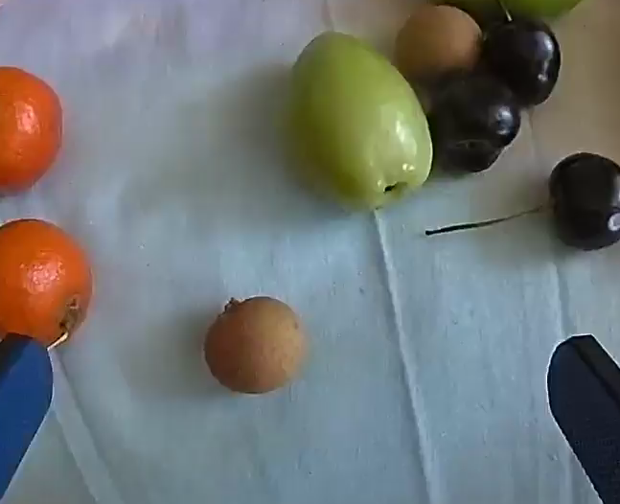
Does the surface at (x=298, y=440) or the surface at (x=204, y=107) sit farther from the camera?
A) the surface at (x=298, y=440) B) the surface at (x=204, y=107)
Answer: B
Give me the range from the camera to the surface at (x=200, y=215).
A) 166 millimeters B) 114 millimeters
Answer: A
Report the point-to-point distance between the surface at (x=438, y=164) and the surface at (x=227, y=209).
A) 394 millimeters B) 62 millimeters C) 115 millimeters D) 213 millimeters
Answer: B
